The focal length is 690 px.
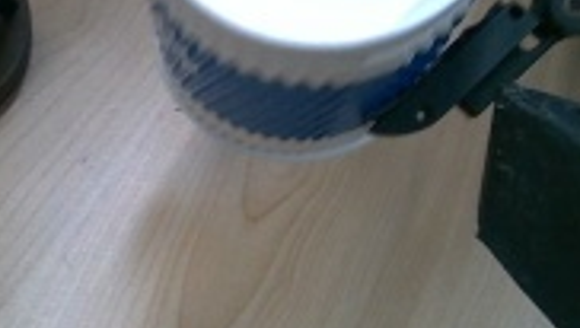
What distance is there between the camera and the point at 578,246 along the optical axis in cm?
8.6

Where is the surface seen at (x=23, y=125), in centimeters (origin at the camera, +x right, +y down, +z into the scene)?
(-9.3, -1.3, 23.0)

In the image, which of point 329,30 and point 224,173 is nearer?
point 329,30

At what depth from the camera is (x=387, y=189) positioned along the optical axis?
0.840 feet

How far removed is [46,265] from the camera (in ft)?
0.682

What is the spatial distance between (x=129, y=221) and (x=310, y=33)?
123 mm

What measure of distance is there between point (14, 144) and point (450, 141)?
0.525ft

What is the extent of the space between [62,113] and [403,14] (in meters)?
0.151

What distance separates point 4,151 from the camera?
8.79 inches

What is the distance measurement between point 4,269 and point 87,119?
0.061 m

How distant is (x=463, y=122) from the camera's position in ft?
0.925

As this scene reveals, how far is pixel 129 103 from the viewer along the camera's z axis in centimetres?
24.7

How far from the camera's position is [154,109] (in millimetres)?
248

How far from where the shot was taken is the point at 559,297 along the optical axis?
0.090 meters

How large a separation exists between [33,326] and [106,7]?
0.131m

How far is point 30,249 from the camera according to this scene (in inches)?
8.23

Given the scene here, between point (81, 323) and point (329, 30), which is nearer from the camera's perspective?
point (329, 30)

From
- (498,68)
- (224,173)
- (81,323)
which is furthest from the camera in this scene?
(224,173)

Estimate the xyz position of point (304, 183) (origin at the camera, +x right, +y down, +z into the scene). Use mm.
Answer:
(4, 6, 249)

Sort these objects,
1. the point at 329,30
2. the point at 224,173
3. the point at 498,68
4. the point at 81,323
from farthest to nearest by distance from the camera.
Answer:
the point at 224,173 > the point at 81,323 > the point at 498,68 > the point at 329,30

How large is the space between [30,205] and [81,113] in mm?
41

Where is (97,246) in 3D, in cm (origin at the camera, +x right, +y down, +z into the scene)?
(-6.1, 2.6, 21.6)

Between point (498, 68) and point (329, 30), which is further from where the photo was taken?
point (498, 68)
